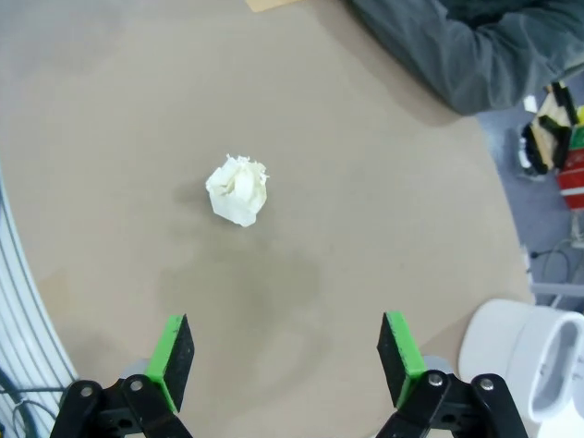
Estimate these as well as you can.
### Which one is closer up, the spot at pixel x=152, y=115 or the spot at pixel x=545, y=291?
The spot at pixel x=152, y=115

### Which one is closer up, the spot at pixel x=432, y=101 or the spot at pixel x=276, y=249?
The spot at pixel x=276, y=249

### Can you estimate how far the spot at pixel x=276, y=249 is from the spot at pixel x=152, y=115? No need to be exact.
19 centimeters

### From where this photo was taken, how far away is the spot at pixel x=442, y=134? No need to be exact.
39 centimeters

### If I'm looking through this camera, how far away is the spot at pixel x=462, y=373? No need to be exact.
37 centimeters

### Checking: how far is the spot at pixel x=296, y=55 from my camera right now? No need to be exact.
36 centimeters

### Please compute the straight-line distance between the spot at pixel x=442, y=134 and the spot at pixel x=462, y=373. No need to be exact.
32 centimeters

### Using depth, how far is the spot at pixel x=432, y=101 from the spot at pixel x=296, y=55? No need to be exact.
19 centimeters

